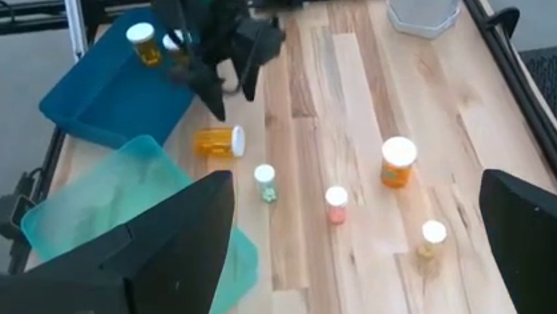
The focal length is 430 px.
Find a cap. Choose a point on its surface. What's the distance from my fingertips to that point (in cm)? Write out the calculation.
Where the fingertips would meet: at (353, 181), depth ≈ 10.9 cm
Cap: at (400, 148), depth ≈ 57.1 cm
Ahead = object depth - fingertip depth = 57.1 - 10.9 = 46.2 cm
Right of the fingertips ≈ 10.8 cm
Down from the fingertips ≈ 3.5 cm
Distance = sqrt(ahead^2 + right^2 + down^2) = sqrt(46.2^2 + 10.8^2 + 3.5^2) = 47.6 cm
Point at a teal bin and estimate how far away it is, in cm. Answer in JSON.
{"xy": [137, 178], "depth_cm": 63.0}
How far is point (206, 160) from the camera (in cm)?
65.4
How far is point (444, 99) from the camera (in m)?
0.707
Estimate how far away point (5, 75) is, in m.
2.007
